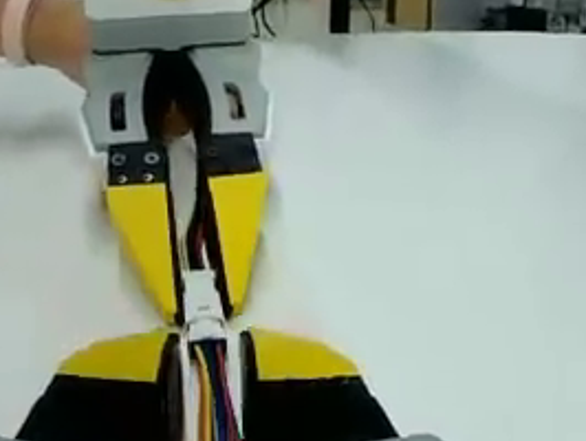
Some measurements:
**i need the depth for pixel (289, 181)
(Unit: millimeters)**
228 millimeters.

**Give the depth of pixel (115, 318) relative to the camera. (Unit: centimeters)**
14.1 centimeters.

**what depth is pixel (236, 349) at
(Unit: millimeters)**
136 millimeters.

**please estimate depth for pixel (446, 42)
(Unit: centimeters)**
58.3 centimeters.

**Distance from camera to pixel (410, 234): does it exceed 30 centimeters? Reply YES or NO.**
NO.

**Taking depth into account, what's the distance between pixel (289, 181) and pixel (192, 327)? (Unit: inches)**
4.4 inches.

